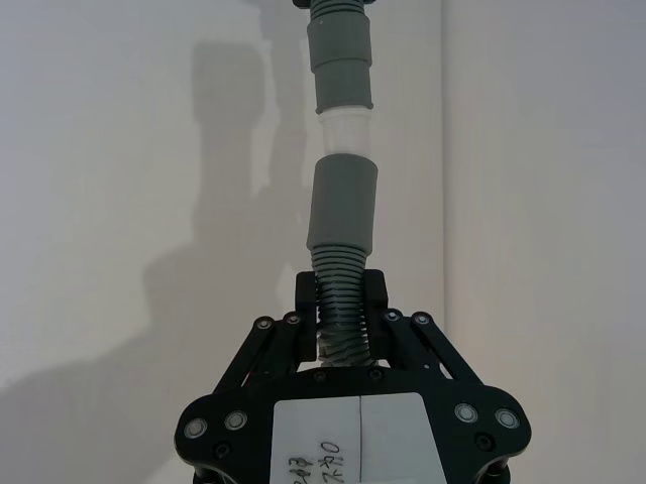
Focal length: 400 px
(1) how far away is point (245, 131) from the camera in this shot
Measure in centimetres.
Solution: approximately 27.7 cm
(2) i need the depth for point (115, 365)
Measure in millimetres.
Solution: approximately 240 mm
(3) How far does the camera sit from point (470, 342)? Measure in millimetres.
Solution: approximately 391 mm
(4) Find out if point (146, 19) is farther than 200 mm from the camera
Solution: yep
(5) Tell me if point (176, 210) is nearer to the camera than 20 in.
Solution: yep
